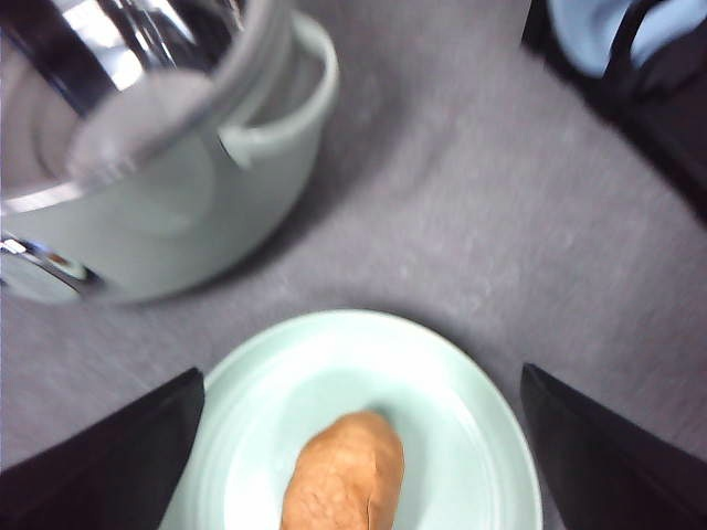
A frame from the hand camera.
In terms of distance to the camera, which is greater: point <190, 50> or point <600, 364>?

point <190, 50>

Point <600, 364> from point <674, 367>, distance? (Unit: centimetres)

4.1 cm

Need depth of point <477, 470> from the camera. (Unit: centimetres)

27.4 cm

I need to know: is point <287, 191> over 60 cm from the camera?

nope

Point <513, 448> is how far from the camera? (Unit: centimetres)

26.3 cm

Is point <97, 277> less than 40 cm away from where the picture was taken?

yep

